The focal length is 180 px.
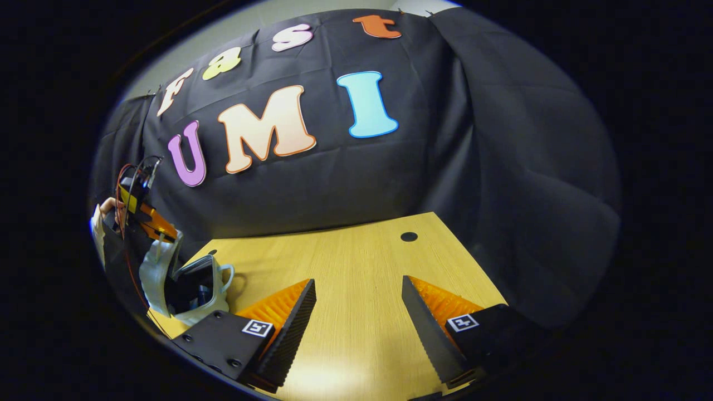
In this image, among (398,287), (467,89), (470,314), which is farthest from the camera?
(467,89)

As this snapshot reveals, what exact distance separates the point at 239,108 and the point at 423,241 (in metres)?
0.858

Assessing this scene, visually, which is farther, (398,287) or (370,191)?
(370,191)

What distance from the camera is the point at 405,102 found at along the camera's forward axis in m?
0.513

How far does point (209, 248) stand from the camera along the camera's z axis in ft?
2.025

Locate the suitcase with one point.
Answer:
(155, 278)

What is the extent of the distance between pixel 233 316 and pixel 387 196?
0.606 m

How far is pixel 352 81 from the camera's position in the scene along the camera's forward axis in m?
0.482

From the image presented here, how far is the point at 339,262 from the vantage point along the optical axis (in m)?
0.488

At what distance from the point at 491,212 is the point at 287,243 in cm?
84.4

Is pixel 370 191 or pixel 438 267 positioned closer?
pixel 438 267

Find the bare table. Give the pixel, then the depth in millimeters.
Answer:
(356, 251), 526 millimeters

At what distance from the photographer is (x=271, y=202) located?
0.606 metres

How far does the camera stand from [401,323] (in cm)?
27.5

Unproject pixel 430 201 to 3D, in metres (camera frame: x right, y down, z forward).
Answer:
(0.292, -0.022, 0.658)

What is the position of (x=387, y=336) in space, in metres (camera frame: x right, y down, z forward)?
(0.061, 0.281, 0.250)

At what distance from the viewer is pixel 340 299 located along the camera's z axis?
360mm

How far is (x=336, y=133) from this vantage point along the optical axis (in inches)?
21.37

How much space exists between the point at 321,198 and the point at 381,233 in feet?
0.822
